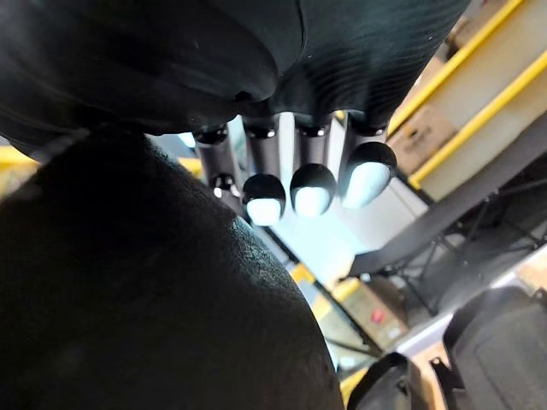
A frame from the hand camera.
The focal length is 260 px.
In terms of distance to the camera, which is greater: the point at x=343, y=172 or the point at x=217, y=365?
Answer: the point at x=343, y=172
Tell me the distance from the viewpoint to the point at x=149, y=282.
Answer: around 6.6 cm
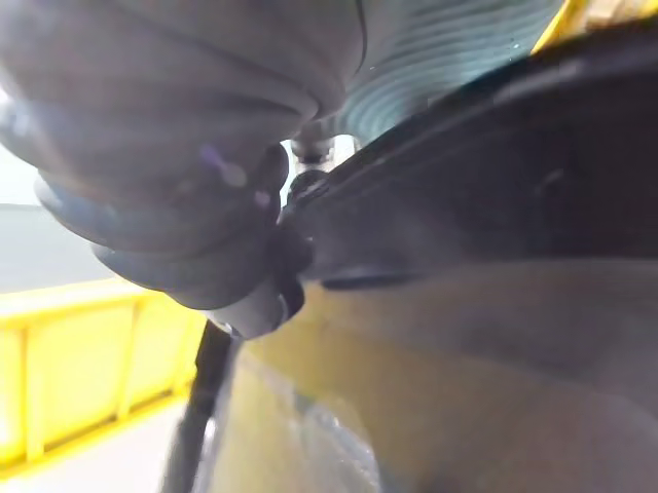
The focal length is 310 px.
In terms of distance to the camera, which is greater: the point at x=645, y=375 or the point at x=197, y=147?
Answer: the point at x=645, y=375
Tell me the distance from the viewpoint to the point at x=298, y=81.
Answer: around 7.1 cm
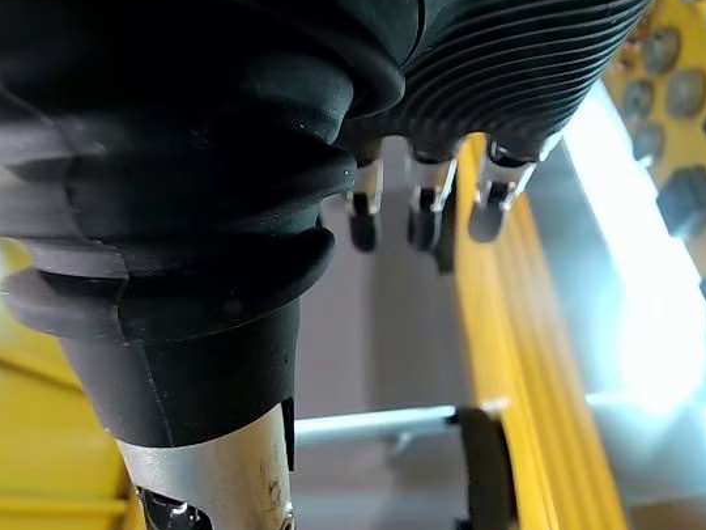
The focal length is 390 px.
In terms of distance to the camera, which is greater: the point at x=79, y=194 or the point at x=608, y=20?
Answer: the point at x=608, y=20
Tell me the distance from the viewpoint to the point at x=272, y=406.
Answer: around 8.2 cm
